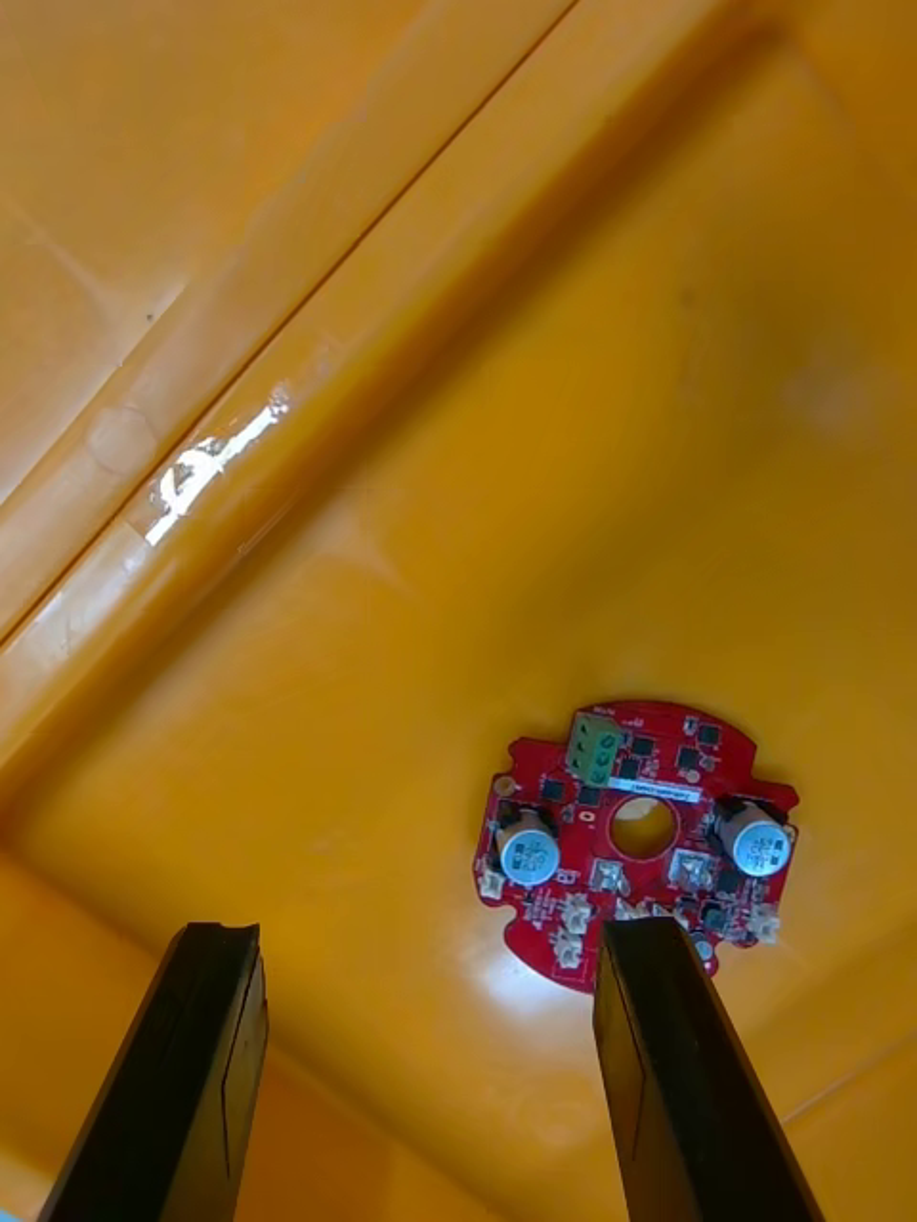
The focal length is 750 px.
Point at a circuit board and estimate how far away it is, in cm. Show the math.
Pixel: (635, 837)
Edges: (486, 819), (784, 878)
Size in pixels = √((784 − 486)² + (878 − 819)²) = 304 px
Actual size ≈ 9.0 cm
Distance from the camera = focal length × actual size ÷ size in pixels = 750 × 9.0 ÷ 304 = 22.2 cm
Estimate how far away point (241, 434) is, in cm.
13.0
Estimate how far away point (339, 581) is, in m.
0.204
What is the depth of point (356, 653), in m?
0.210
